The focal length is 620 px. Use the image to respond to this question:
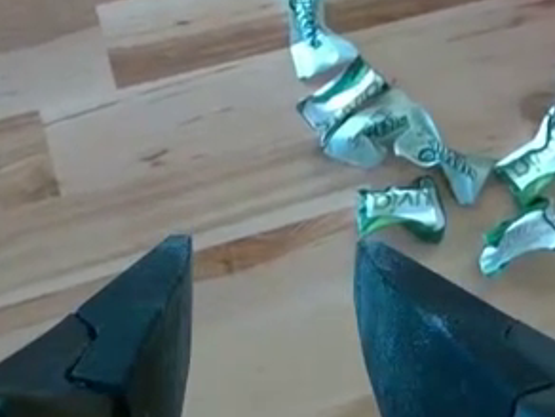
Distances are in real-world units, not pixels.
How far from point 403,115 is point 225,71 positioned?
0.310 feet

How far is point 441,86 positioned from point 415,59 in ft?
0.066

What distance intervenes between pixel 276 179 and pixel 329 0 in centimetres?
9.9

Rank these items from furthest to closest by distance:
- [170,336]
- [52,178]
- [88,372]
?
[52,178] → [170,336] → [88,372]

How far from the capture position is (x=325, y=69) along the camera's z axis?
1.044 feet

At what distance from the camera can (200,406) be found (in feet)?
1.009

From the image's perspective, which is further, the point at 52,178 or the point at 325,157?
the point at 325,157

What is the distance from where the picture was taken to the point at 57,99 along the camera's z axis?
0.293 meters

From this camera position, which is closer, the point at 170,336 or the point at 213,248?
the point at 170,336

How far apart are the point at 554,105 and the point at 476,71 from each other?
0.157 ft

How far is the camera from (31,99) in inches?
11.44

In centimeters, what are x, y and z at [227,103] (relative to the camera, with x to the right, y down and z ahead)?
(-2.6, -5.3, 31.0)

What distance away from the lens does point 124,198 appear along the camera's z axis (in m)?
0.300

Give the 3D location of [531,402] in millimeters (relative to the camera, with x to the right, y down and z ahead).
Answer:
(24, 18, 61)

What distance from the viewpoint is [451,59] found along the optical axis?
33.5 cm

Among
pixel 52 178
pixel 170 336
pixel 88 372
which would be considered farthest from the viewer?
pixel 52 178

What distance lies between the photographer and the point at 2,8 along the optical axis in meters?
0.287

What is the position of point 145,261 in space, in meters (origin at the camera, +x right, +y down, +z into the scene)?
(-0.020, 0.008, 0.093)

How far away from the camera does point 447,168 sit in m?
0.325

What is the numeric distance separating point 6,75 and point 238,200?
130 mm

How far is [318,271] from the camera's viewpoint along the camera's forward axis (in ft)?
1.049

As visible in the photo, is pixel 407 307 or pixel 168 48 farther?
pixel 168 48

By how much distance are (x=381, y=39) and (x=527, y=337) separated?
0.275m
